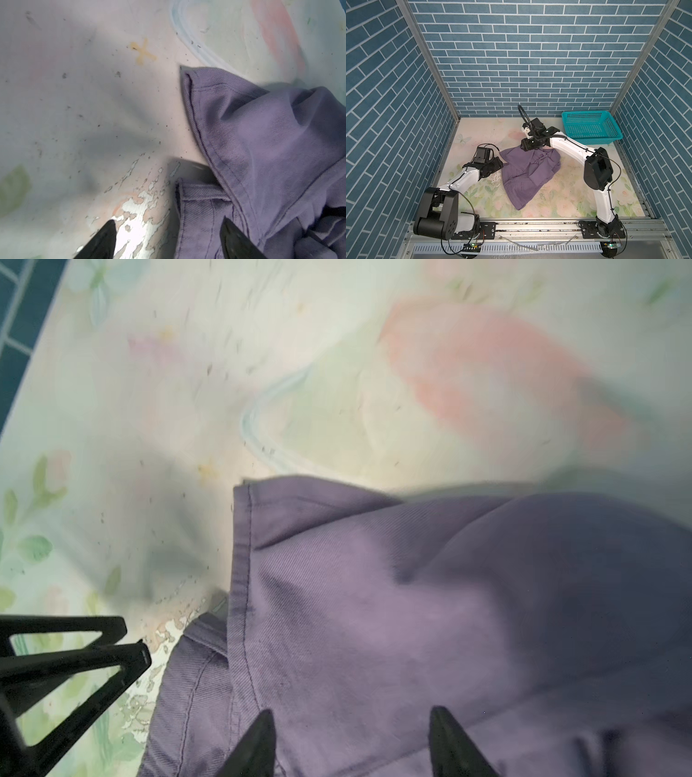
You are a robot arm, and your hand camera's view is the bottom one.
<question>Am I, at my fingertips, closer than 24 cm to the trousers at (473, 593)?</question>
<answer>yes</answer>
